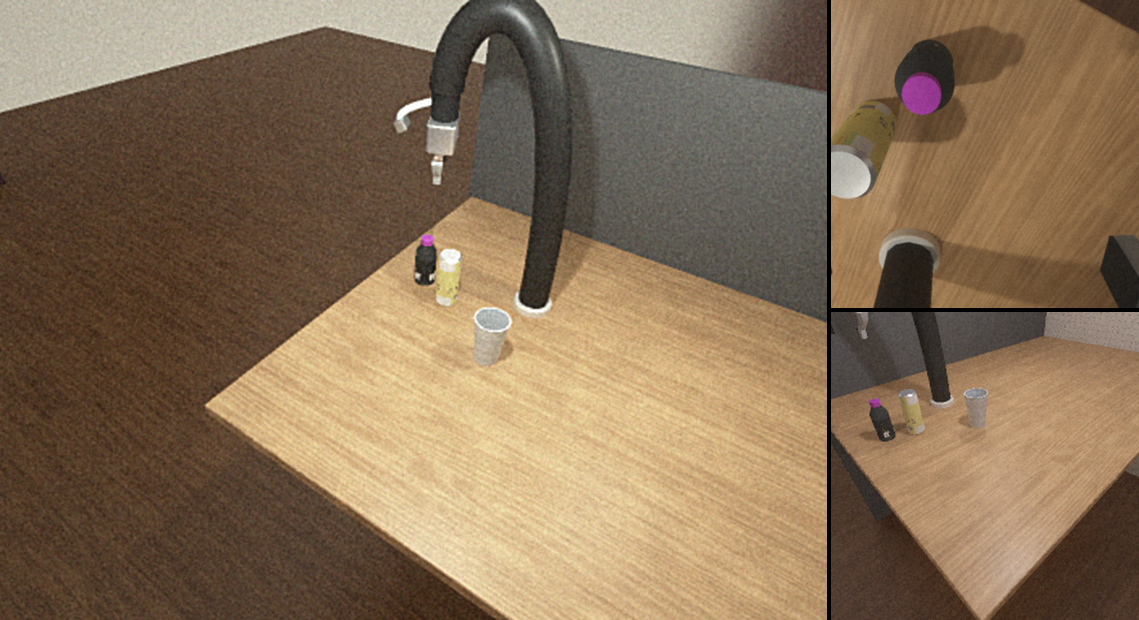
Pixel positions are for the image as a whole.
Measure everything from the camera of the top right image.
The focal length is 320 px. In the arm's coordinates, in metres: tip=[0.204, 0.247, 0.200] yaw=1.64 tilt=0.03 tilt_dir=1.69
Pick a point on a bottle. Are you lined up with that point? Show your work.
Bottle: at (925, 77)
Going straight down, the gripper lands at: (954, 77)
Gap right in the picture ≈ -0.023 m
Gap up in the picture ≈ 0.028 m
Picture right, in the arm's axes = (cos(yaw), sin(yaw)) = (cos(1.64), sin(1.64)) = (-0.069, 0.998)
Picture up, in the arm's axes = (-sin(yaw), cos(yaw)) = (-0.998, -0.069)
Move = gap right * picture right + gap up * picture up = -0.023 * (-0.069, 0.998) + 0.028 * (-0.998, -0.069) = (-0.026, -0.025) m
Goal = tip + move = (0.204, 0.247) + (-0.026, -0.025) = (0.178, 0.222) m
Distance to move = sqrt((-0.026)^2 + (-0.025)^2) = 0.036 m
Lined up (within 0.02 m)? 0.036 >= 0.02, so no
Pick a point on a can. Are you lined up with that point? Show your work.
Can: at (856, 151)
Going straight down, the gripper lands at: (954, 77)
Gap right in the picture ≈ -0.083 m
Gap up in the picture ≈ -0.028 m
Picture right, in the arm's axes = (cos(yaw), sin(yaw)) = (cos(1.64), sin(1.64)) = (-0.069, 0.998)
Picture up, in the arm's axes = (-sin(yaw), cos(yaw)) = (-0.998, -0.069)
Move = gap right * picture right + gap up * picture up = -0.083 * (-0.069, 0.998) + (-0.028) * (-0.998, -0.069) = (0.034, -0.081) m
Goal = tip + move = (0.204, 0.247) + (0.034, -0.081) = (0.238, 0.166) m
Distance to move = sqrt(0.034^2 + (-0.081)^2) = 0.088 m
Lined up (within 0.02 m)? 0.088 >= 0.02, so no
